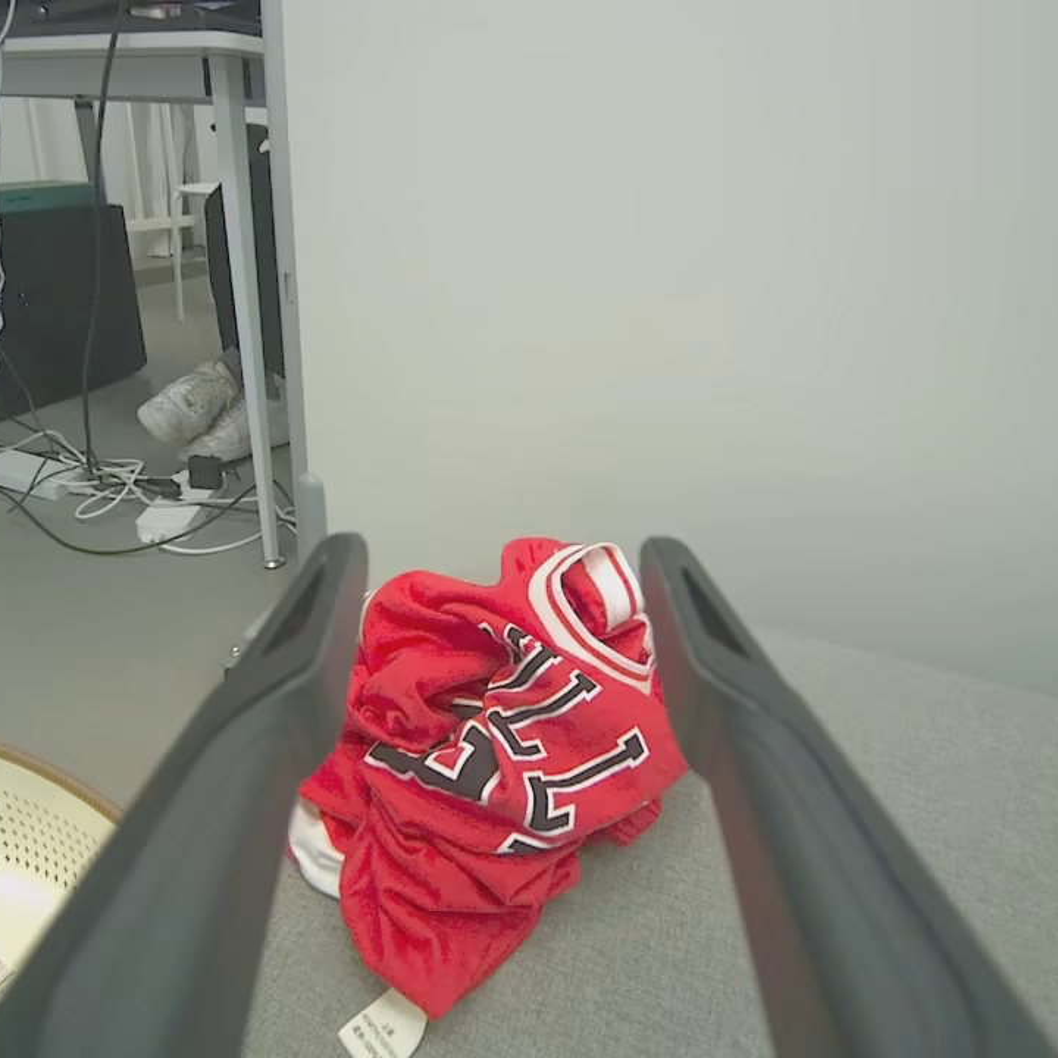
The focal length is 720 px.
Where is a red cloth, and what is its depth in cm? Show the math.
Pixel: (506, 754)
Edges: (430, 573), (543, 907)
Apparent size = √((543 - 430)² + (907 - 573)²) = 353 px
Actual size ≈ 15.6 cm
Depth = focal length · actual size / apparent size = 720 · 15.6 / 353 = 31.8 cm
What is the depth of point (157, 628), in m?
1.141
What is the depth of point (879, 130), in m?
0.608
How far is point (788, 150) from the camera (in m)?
0.641
